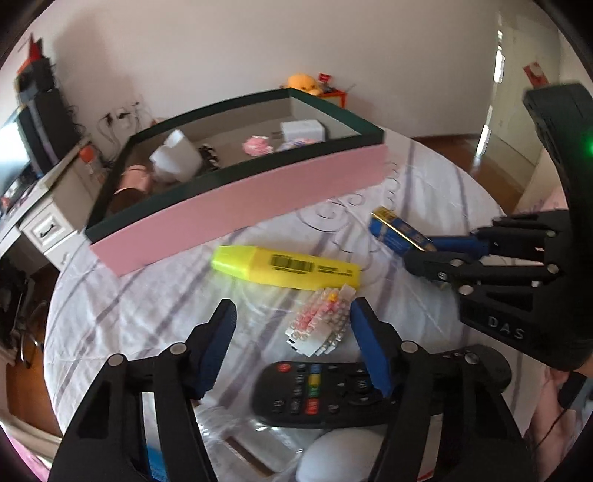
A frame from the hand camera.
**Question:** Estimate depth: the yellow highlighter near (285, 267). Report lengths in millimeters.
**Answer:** 149 millimeters

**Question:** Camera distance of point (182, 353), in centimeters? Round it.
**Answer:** 7 centimeters

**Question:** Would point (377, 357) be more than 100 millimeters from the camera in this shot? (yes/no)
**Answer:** No

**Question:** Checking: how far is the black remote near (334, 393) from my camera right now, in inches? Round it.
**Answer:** 4 inches

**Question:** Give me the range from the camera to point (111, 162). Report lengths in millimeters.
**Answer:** 928 millimeters

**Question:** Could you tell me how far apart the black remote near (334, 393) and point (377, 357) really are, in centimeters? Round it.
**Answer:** 3 centimeters

